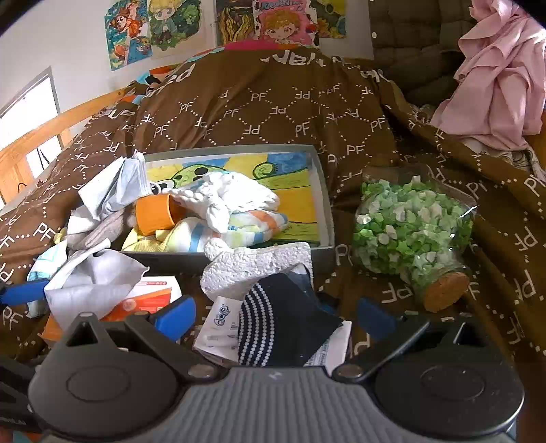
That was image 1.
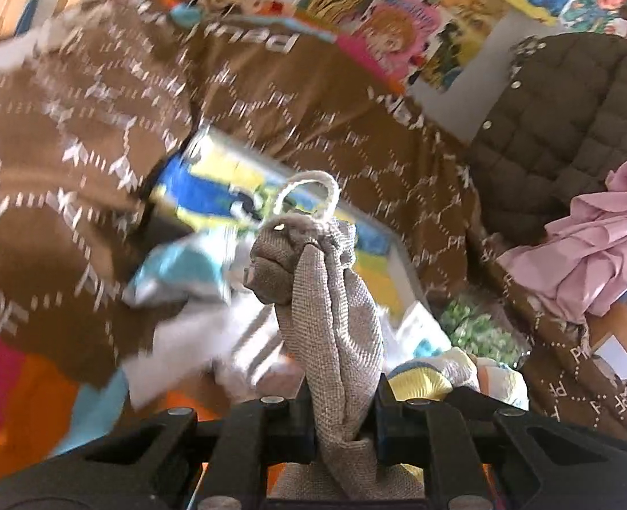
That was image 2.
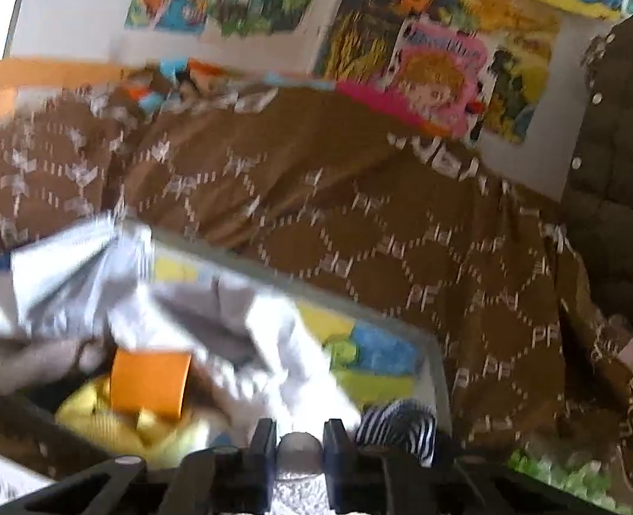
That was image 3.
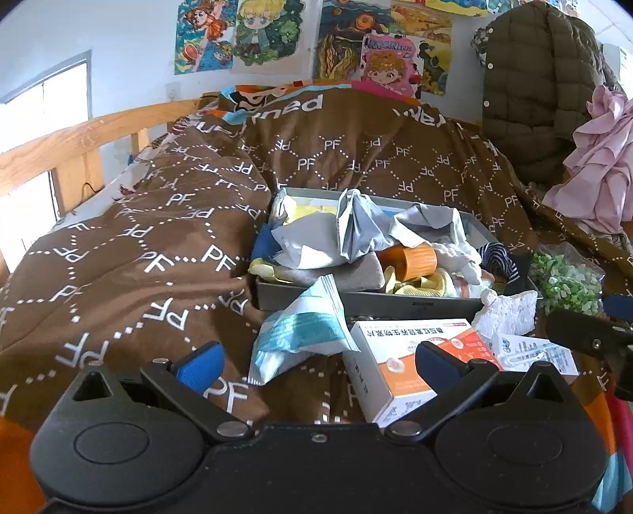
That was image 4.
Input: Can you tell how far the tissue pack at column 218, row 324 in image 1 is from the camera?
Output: 192 mm.
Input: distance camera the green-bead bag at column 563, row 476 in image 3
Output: 239 mm.
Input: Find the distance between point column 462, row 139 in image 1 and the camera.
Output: 327 mm.
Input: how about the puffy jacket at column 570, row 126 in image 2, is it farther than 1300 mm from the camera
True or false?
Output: False.
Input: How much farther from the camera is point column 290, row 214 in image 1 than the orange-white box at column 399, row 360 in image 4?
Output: 114 mm.
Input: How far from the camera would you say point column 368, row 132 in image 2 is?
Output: 800 mm.
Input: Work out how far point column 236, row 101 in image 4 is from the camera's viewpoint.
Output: 815 mm.
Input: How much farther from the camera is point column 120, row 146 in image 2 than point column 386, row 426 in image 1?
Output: 336 mm.
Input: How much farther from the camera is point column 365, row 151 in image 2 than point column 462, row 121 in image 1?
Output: 455 mm.
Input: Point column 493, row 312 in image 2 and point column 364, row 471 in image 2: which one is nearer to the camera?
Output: Point column 364, row 471 in image 2.
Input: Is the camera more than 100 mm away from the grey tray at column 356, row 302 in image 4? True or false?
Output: True.
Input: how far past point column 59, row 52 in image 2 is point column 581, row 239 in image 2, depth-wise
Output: 245 mm.
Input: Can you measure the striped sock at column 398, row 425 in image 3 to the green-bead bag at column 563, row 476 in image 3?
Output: 124 mm.
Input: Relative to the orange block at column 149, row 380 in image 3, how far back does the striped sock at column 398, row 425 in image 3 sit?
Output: 65 mm.
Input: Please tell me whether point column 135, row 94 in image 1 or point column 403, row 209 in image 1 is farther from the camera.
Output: Point column 135, row 94 in image 1.
